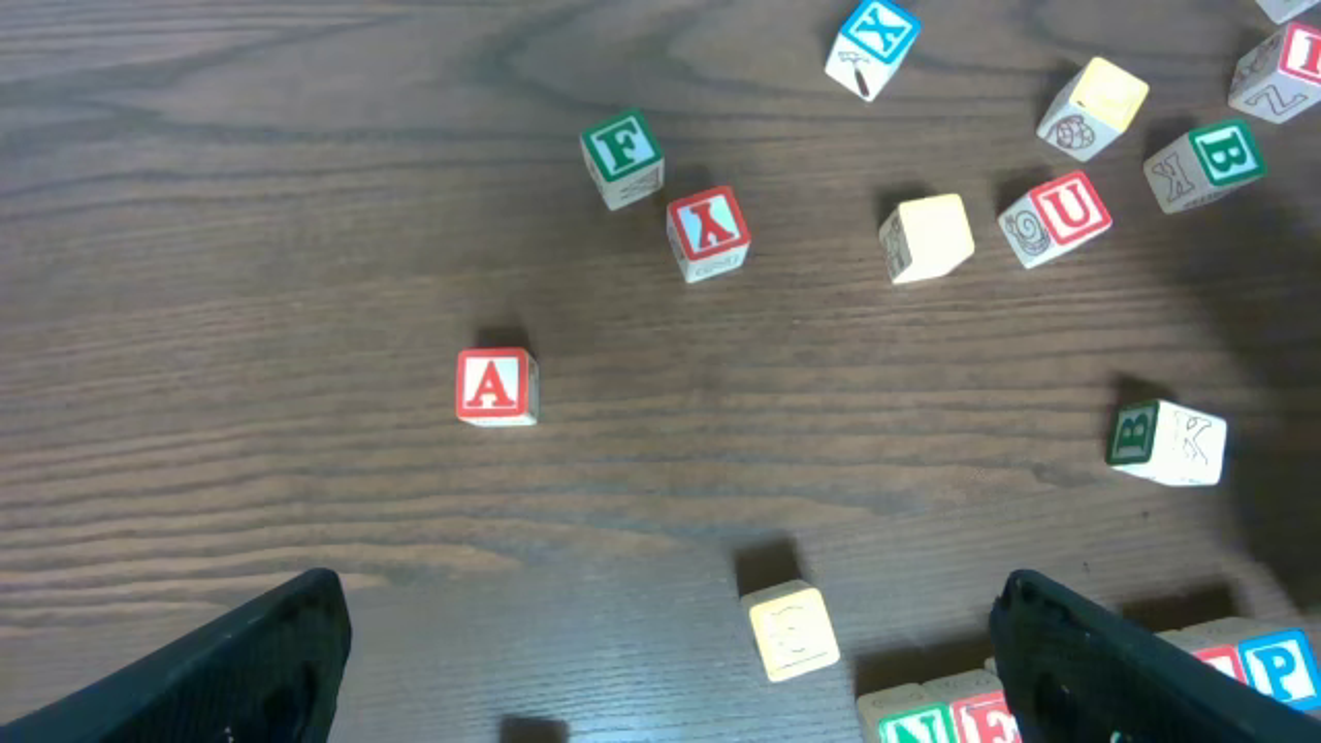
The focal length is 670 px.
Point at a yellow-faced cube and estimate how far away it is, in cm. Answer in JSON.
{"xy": [787, 607], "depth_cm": 27.2}
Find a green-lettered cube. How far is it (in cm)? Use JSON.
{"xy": [622, 147], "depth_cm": 31.1}
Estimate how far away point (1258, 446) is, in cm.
31.8
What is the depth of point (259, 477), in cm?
31.1
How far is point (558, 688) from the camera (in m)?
0.29
